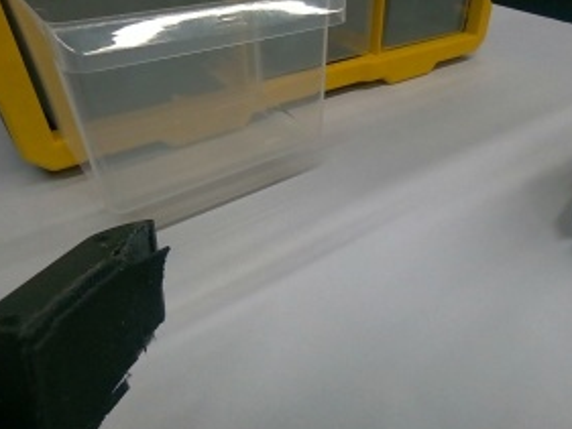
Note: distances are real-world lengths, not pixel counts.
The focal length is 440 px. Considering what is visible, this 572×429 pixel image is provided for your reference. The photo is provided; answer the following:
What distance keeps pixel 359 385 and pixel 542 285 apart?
100 millimetres

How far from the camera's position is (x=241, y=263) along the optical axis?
0.21m

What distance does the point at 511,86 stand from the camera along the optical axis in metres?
0.36

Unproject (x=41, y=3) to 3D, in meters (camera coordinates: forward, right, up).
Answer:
(0.218, -0.113, 0.099)

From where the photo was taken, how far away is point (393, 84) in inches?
14.41

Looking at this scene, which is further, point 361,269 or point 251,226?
point 251,226

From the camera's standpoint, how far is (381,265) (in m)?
0.20

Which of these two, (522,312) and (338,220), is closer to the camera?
(522,312)

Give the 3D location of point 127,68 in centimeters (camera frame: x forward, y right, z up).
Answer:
(17.1, -5.8, 5.5)

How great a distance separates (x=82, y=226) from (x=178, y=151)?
0.07 meters

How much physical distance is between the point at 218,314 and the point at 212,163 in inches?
2.92

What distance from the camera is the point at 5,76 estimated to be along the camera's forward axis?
221 millimetres

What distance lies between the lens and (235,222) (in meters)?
0.23

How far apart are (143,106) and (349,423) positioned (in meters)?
0.14

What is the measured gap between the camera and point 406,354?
0.546ft

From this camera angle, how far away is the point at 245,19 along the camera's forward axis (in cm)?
17.3

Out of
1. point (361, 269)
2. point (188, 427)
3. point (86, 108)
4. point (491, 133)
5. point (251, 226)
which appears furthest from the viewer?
point (491, 133)

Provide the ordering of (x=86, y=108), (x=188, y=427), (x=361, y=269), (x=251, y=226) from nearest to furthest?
(x=188, y=427) → (x=86, y=108) → (x=361, y=269) → (x=251, y=226)

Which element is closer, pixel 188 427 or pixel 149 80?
pixel 188 427

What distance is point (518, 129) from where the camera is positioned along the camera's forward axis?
0.996ft

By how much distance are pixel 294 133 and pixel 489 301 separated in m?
0.13

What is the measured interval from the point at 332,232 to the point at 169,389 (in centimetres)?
10.3

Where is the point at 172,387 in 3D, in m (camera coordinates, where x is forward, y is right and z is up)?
(0.162, -0.040, -0.061)
